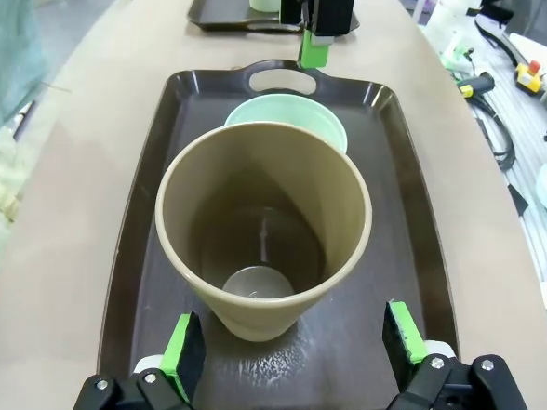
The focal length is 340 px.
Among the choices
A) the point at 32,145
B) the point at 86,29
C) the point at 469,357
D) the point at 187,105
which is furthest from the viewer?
the point at 86,29

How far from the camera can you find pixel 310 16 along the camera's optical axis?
9.37 inches

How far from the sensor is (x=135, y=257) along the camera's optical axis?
273 mm

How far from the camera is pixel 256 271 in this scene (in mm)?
260

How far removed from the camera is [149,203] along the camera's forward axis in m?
0.307

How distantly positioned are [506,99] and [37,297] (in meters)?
1.046

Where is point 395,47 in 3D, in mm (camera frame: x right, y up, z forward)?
(212, 274, 518)

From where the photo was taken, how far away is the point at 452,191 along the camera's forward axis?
0.357m

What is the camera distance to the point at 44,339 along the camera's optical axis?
0.768 feet

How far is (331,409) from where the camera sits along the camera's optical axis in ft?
0.743

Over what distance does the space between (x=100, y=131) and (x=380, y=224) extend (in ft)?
1.099

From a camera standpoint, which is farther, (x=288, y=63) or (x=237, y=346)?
(x=288, y=63)

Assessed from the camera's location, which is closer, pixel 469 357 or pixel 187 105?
pixel 469 357

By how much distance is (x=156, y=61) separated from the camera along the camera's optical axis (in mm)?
444

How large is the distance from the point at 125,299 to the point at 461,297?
1.008ft

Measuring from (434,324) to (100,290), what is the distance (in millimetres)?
295

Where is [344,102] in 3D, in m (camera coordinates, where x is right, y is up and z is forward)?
(0.091, 0.131, 0.414)

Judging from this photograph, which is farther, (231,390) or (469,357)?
(469,357)

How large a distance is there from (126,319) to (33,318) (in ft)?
0.336

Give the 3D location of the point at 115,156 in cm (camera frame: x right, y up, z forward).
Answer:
(-17.5, 5.4, 34.6)

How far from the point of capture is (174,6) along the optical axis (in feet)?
1.807

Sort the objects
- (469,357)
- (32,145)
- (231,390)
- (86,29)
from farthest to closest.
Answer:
1. (86,29)
2. (32,145)
3. (469,357)
4. (231,390)

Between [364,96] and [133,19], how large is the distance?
17.36 inches
